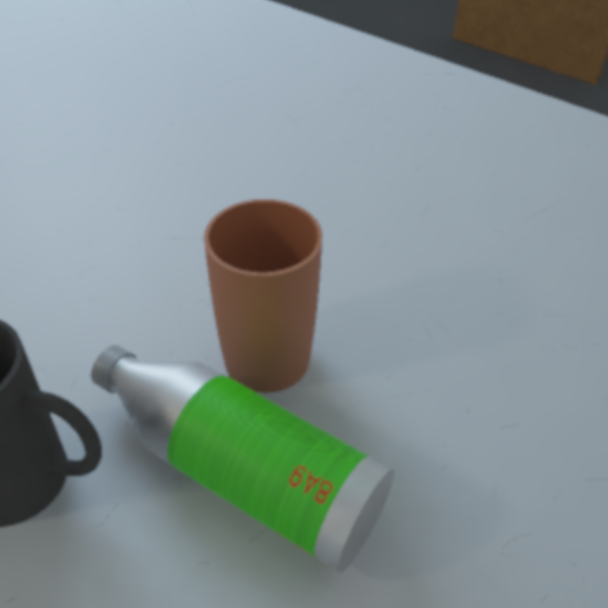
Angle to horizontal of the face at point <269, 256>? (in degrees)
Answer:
88 deg
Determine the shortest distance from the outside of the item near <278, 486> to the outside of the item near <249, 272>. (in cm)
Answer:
2.0 cm
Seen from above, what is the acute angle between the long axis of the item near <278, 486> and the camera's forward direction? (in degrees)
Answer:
58 deg
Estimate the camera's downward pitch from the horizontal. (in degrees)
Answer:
46 deg
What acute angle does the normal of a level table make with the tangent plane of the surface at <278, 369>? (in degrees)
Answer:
4 deg
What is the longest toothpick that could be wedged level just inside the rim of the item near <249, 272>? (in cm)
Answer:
6.9 cm
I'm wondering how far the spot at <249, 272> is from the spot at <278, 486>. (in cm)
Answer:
12.3 cm
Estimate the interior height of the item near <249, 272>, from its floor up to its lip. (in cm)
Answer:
11.7 cm
